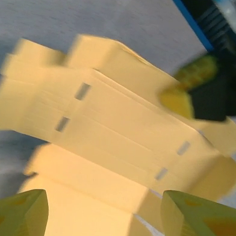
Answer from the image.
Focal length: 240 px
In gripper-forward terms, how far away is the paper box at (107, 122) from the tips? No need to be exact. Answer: 17 cm
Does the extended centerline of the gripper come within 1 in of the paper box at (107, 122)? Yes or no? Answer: No
